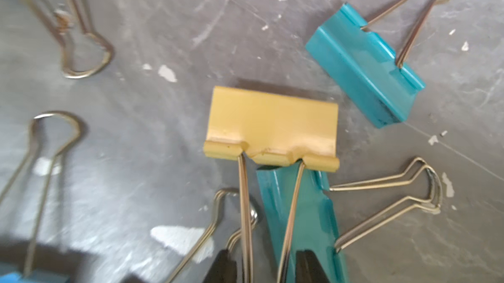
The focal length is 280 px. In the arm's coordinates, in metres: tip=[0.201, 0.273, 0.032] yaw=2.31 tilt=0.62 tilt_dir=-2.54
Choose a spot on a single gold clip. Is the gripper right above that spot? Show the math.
Single gold clip: at (272, 120)
Going straight down, the gripper lands at: (255, 239)
Gap right in the picture ~ 0.005 m
Gap up in the picture ~ 0.047 m
Picture right, in the arm's axes = (cos(yaw), sin(yaw)) = (cos(2.31), sin(2.31)) = (-0.674, 0.739)
Picture up, in the arm's axes = (-sin(yaw), cos(yaw)) = (-0.739, -0.674)
Move = gap right * picture right + gap up * picture up = 0.005 * (-0.674, 0.739) + 0.047 * (-0.739, -0.674) = (-0.038, -0.028) m
Goal = tip + move = (0.201, 0.273) + (-0.038, -0.028) = (0.163, 0.245) m
Length of the move = sqrt((-0.038)**2 + (-0.028)**2) = 0.047 m
Lined up (within 0.02 m)? 0.047 >= 0.02, so no
